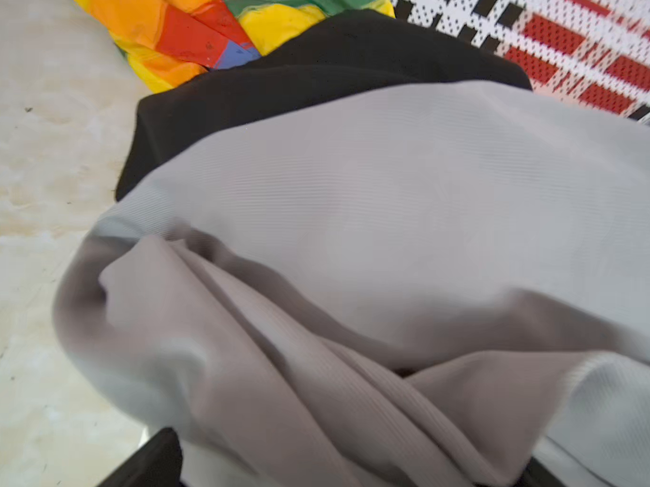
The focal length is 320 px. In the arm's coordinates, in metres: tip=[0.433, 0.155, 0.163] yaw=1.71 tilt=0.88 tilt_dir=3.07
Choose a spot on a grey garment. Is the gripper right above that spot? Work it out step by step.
Grey garment: pixel (474, 234)
Where the gripper would land: (280, 422)
Error right in the picture ≈ 0.044 m
Error up in the picture ≈ 0.060 m
Picture right, in the arm's axes = (cos(yaw), sin(yaw)) = (cos(1.71), sin(1.71)) = (-0.139, 0.990)
Picture up, in the arm's axes = (-sin(yaw), cos(yaw)) = (-0.990, -0.139)
Move = error right × picture right + error up × picture up = 0.044 × (-0.139, 0.990) + 0.060 × (-0.990, -0.139) = (-0.066, 0.035) m
Goal = tip + move = (0.433, 0.155) + (-0.066, 0.035) = (0.367, 0.190) m
Distance to move = √((-0.066)² + 0.035²) = 0.075 m
Lined up (within 0.02 m)? 0.075 ≥ 0.02, so no
